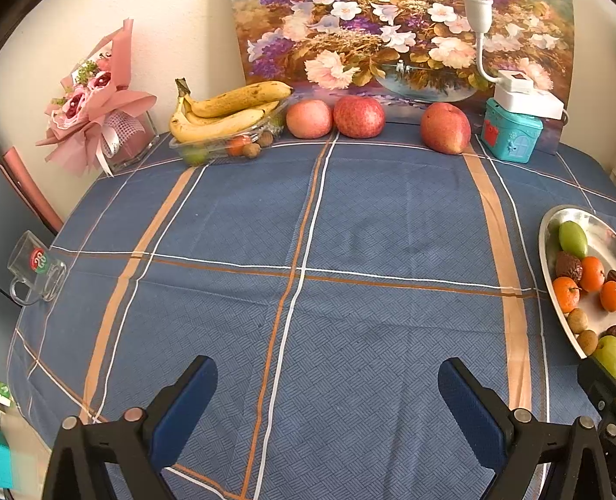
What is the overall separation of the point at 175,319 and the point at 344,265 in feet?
0.560

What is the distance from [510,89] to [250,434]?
47.3 centimetres

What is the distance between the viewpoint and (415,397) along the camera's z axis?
158 mm

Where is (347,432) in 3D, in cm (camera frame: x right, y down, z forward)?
(2.6, 12.6, 15.2)

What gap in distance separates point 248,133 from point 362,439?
36.3cm

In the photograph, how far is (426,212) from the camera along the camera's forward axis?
0.849 ft

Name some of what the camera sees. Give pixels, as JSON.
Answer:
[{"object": "pink bouquet", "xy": [95, 113]}, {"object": "glass mug", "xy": [39, 269]}]

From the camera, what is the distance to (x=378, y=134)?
1.190 ft

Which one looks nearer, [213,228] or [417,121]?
[213,228]

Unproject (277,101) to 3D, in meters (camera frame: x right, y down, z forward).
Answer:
(-0.051, -0.237, 0.374)

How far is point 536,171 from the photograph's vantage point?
0.284 meters

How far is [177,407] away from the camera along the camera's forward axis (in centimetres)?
6.6

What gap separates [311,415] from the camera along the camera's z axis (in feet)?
0.536

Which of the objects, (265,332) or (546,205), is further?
(546,205)

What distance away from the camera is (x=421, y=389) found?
6.31 inches

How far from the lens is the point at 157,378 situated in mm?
195

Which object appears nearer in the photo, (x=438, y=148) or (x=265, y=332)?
(x=265, y=332)

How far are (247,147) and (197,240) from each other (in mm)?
158
